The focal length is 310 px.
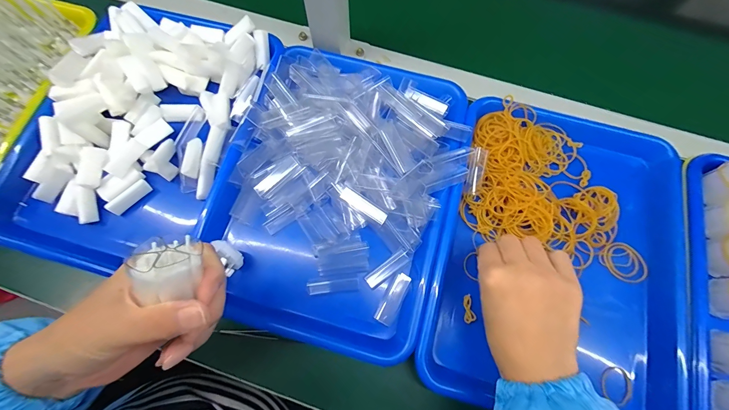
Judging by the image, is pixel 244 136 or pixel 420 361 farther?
pixel 244 136

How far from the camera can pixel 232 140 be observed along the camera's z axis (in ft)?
1.16

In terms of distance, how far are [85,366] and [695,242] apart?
1.792ft

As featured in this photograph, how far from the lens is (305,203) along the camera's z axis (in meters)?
0.35

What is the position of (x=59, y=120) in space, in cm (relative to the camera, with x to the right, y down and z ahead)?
(-32.6, -9.0, 33.4)

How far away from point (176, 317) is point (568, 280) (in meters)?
0.29

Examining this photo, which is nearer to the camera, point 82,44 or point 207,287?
point 207,287

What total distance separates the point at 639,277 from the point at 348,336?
0.32 m

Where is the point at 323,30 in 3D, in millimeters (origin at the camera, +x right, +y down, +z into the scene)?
(-53, -223, 398)

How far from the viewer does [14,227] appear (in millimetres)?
342

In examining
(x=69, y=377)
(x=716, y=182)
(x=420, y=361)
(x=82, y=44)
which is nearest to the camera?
(x=69, y=377)

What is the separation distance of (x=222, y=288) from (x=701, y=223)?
0.48 metres

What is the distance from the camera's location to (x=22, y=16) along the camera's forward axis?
0.39 meters

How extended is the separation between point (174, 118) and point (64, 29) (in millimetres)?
186

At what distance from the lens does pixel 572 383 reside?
8.98 inches

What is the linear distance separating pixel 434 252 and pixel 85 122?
0.41 m

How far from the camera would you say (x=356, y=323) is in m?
0.33

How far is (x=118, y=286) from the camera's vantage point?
0.21 metres

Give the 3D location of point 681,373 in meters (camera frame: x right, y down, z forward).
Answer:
(0.299, 0.159, 0.294)

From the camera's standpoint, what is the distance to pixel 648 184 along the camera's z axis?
0.36 m

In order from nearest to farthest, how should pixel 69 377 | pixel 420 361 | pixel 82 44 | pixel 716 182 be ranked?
1. pixel 69 377
2. pixel 420 361
3. pixel 716 182
4. pixel 82 44

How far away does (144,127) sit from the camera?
372 mm

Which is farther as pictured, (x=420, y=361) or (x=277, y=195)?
(x=277, y=195)
